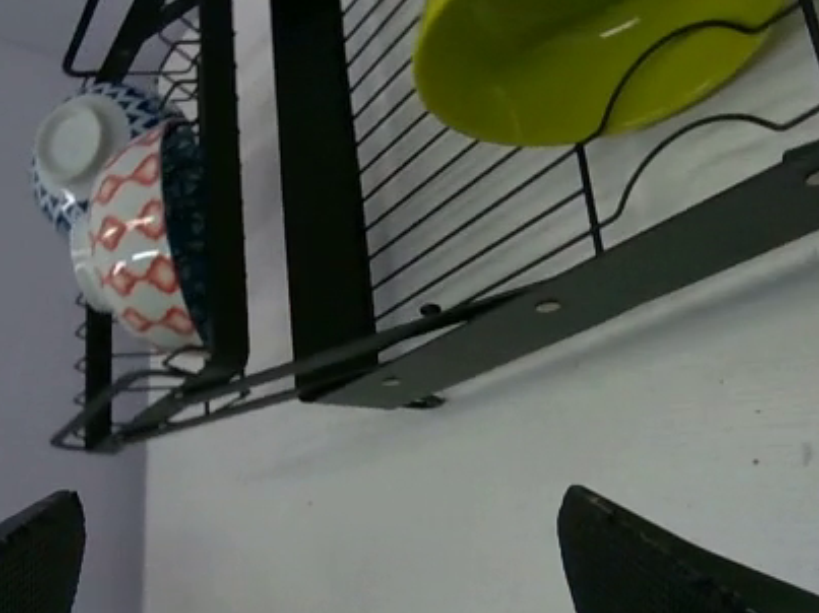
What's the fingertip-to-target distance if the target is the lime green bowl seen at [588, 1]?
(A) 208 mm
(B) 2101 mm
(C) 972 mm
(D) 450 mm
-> A
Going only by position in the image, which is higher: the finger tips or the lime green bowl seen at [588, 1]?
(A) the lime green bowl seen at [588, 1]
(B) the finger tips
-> A
